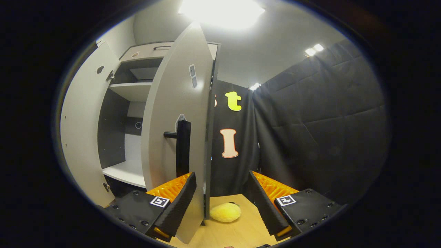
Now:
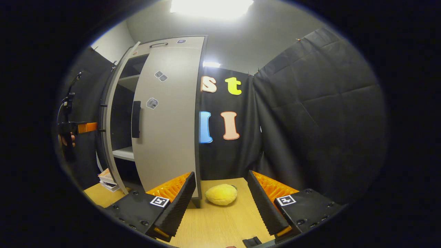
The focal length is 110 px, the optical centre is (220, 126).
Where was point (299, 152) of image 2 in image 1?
[299, 171]
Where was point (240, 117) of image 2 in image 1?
[239, 135]
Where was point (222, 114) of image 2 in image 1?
[221, 131]
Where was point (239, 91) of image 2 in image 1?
[239, 107]
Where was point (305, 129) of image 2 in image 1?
[306, 150]
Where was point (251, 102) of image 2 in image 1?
[250, 119]
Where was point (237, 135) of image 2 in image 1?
[236, 154]
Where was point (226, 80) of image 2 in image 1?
[226, 95]
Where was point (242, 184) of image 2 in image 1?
[242, 201]
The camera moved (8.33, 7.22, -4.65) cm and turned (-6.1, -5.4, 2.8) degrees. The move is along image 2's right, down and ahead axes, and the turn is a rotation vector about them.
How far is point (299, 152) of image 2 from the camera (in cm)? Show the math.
Match in image 1: (299, 171)
Lens distortion: too large to triangulate
Estimated depth ≈ 60.6 cm
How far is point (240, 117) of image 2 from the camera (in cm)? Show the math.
Match in image 1: (239, 135)
Lens distortion: small
Corrected for the turn = (239, 135) rotated by (6.1, 5.4, -2.8) degrees = (250, 122)
Parallax in x = 250 − 240 = 10 px
Pixels from centre = 250 − 220 = 30 px
Depth = (focal length × move right − pixels from centre × move ahead) / parallax = (110 × 8.33 − 30 × (-4.65)) / 10 = (916.3 − (-139.5)) / 10 = 1055.8 / 10 = 105.6 cm
